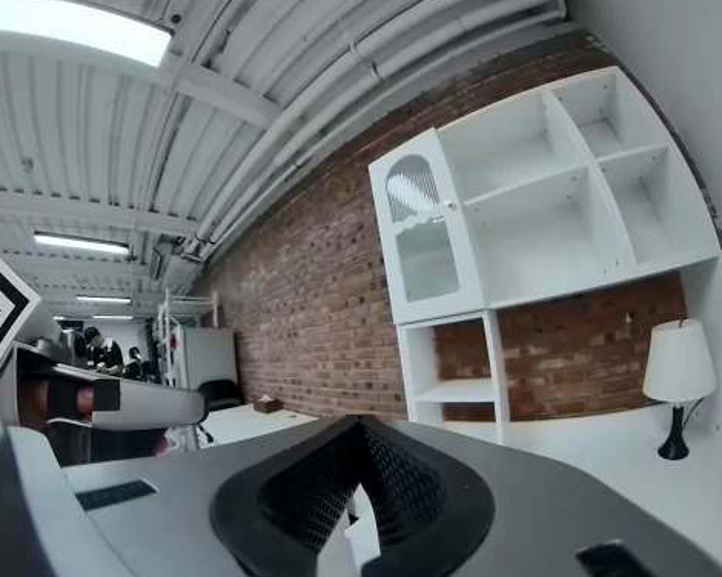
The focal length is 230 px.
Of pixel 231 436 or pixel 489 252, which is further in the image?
pixel 231 436

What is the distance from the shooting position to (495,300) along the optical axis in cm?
77.4

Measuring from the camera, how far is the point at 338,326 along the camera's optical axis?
52.92 inches

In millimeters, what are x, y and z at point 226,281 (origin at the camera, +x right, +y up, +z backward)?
(-1597, 92, -2562)

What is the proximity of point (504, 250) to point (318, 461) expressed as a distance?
35.40 inches

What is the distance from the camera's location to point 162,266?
9.494 feet

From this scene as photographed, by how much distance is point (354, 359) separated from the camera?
1252 mm

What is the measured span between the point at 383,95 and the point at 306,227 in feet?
3.24

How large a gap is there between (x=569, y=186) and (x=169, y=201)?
3.27 metres

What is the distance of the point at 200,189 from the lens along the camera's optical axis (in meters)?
2.08

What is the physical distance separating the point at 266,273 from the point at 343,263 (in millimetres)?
905

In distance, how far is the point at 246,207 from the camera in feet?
6.51

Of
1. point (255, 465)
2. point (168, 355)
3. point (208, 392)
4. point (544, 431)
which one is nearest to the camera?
point (255, 465)

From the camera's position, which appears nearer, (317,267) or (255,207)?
(317,267)

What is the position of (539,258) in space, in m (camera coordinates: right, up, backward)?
(0.621, 0.110, -0.684)

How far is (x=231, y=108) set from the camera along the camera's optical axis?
45.60 inches

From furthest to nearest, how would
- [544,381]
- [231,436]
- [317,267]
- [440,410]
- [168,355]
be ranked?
[168,355] > [317,267] > [231,436] > [440,410] > [544,381]

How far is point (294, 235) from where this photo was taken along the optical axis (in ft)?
5.65

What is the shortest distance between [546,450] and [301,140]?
1901 mm

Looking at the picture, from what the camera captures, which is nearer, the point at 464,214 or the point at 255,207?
the point at 464,214

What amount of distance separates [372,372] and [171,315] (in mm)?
2911

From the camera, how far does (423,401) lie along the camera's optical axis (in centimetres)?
67.9

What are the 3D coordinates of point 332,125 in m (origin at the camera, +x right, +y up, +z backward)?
(-0.191, 1.070, -1.349)
